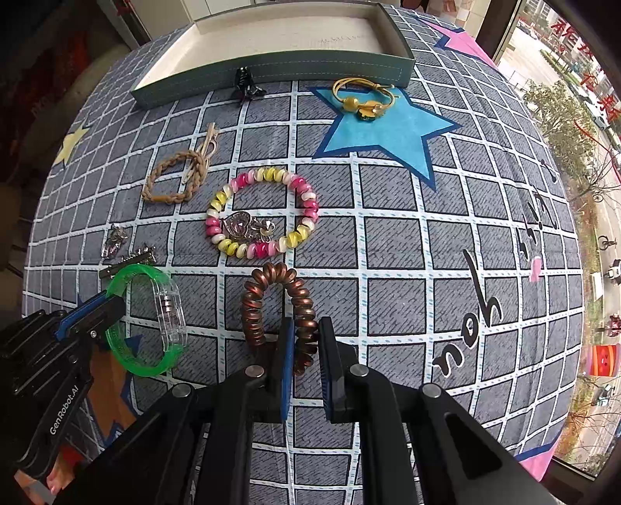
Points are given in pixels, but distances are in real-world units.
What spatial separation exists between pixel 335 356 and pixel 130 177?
23.0 cm

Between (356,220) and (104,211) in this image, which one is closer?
(356,220)

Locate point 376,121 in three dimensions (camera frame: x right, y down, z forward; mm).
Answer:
(59, -116, 161)

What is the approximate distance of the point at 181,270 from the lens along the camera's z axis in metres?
0.15

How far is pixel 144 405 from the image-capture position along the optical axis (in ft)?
0.43

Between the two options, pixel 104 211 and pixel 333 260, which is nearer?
pixel 333 260

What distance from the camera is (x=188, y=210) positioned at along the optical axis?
0.519 feet

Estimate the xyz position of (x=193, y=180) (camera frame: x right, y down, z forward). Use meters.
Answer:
(-0.084, -0.065, 0.160)

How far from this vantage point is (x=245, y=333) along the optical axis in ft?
0.41

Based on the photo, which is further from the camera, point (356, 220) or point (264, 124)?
point (264, 124)

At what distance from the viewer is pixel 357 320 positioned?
0.14m

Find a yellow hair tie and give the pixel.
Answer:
(363,99)

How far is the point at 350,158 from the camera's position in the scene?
0.16 m

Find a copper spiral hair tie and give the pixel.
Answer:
[272, 276]

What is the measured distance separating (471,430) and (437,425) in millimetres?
12

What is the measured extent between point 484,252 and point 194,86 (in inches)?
11.25

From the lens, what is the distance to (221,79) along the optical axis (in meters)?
0.16

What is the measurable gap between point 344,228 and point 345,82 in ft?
0.46

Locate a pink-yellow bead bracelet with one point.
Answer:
(264, 210)

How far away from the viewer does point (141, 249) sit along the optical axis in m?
0.16
